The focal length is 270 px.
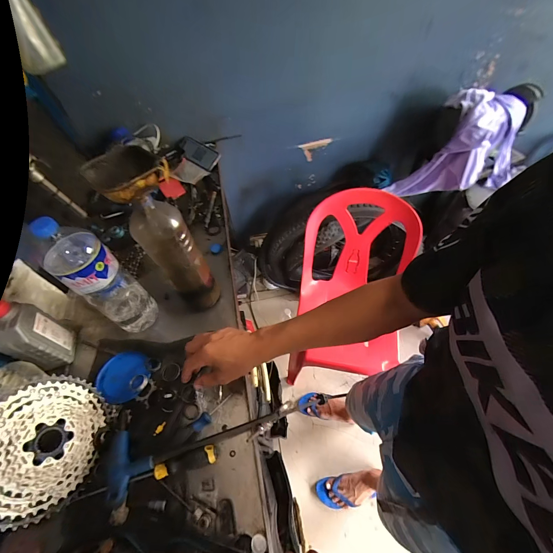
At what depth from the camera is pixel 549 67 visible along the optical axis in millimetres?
1076

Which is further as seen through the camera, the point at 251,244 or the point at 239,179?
the point at 251,244

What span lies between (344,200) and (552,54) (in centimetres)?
101.0

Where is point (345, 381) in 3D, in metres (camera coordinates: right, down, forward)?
(0.332, 0.506, 1.318)

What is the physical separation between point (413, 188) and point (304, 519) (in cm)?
136.6

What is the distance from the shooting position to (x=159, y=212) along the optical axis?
17.24 inches

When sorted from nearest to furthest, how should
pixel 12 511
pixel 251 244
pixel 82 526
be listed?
pixel 12 511 → pixel 82 526 → pixel 251 244

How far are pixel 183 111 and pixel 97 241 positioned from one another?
63.6cm

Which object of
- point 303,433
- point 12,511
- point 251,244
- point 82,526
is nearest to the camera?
point 12,511

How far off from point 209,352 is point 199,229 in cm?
43.0

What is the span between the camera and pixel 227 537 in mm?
420

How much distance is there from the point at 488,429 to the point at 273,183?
1135 millimetres

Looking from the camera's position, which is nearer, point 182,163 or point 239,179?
point 182,163

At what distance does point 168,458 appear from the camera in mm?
456

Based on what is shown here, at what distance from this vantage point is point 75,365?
0.600 m

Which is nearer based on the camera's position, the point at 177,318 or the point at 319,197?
the point at 177,318

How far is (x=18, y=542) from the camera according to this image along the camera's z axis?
406 millimetres

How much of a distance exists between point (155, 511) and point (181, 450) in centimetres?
9.0

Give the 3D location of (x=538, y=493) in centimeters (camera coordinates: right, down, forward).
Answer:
(18.0, 14.9, 18.8)

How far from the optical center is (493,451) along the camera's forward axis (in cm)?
22.8

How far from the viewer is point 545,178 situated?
0.194 m

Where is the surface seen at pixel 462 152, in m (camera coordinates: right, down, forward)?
(0.652, -0.437, 0.963)

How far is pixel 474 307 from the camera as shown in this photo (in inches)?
8.99
